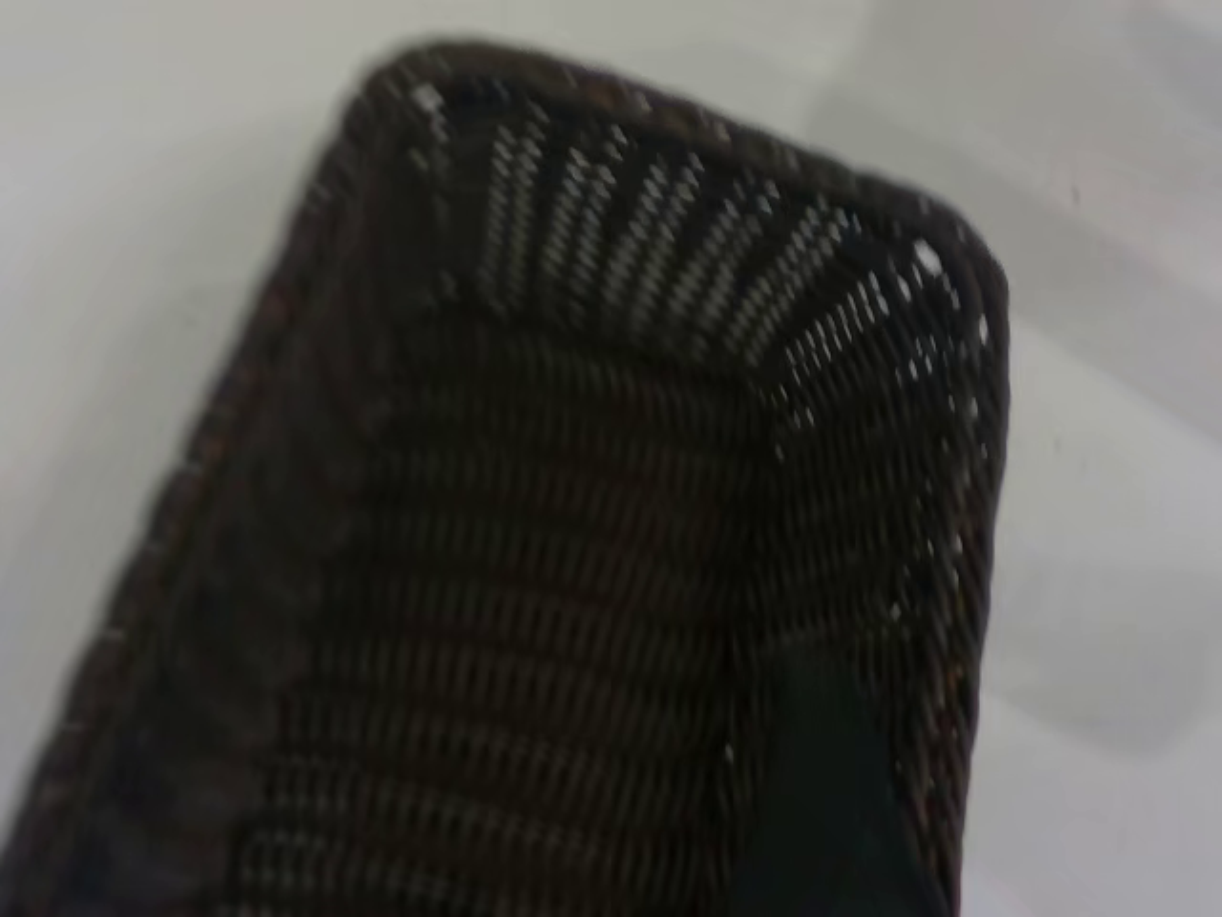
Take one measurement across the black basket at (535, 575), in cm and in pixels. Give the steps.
Actual size ≈ 20.6 cm
Opposite edges: (174, 472), (991, 555)
Size in pixels = √((991 − 174)² + (555 − 472)²) = 821 px
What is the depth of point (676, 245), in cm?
37.6
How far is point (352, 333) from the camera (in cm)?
35.5
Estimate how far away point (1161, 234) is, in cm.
52.1
